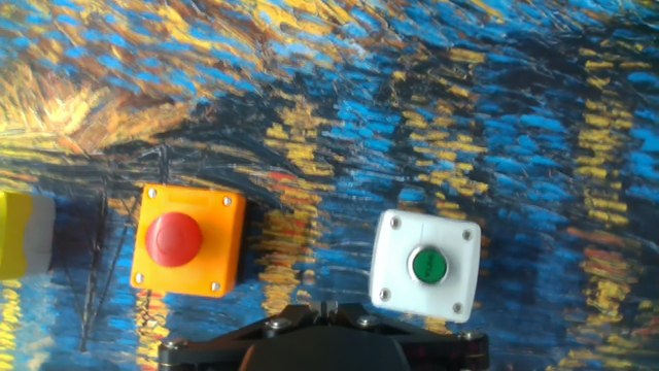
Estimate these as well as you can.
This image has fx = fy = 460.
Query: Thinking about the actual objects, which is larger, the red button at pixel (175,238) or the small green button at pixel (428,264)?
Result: The red button
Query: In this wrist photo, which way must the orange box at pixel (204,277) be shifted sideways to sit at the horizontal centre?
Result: Right
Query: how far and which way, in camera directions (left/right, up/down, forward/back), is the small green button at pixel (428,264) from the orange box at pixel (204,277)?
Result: Right 16.4 cm, up 1.5 cm, back 2.6 cm
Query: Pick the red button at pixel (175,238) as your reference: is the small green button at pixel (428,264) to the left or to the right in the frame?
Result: Right
